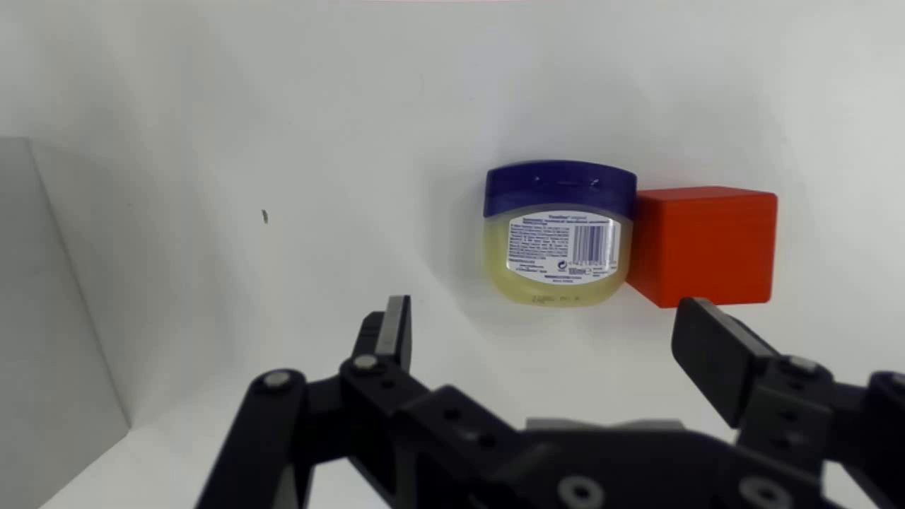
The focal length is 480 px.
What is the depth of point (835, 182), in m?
0.253
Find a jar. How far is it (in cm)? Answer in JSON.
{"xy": [557, 202], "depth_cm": 21.6}
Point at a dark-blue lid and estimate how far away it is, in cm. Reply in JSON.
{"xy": [535, 182], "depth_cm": 21.6}
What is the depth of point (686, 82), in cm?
24.5
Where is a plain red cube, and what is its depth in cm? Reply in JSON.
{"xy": [705, 227], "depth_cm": 21.0}
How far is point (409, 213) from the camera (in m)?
0.263
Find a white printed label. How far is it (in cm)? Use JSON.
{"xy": [563, 241], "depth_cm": 21.9}
